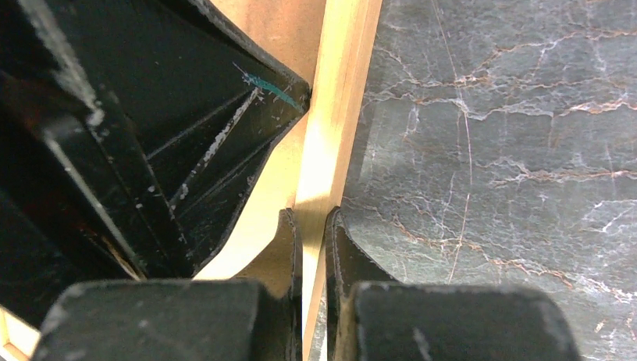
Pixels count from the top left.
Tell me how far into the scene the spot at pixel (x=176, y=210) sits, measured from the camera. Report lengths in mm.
81 mm.
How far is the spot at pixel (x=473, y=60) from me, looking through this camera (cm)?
11.4 cm.
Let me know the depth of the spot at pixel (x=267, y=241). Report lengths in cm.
16.7 cm.
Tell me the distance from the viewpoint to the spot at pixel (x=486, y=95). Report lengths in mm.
115 mm.
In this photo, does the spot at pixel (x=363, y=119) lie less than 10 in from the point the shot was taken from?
Yes.
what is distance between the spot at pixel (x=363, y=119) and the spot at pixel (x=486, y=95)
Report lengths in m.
0.045 m.
